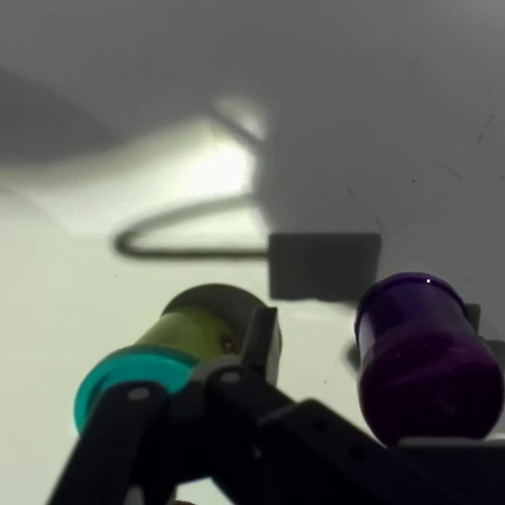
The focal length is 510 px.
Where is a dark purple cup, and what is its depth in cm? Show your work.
Position in the image: (423, 351)
Edge pixels: (360, 361), (492, 351)
Span in pixels = √((492 - 360)² + (361 - 351)²) = 132 px
Physical span ≈ 4.0 cm
Depth = focal length × physical span / span in pixels = 510 × 4.0 / 132 = 15.5 cm
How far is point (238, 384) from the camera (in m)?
0.113
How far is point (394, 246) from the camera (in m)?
0.201
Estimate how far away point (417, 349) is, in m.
0.154
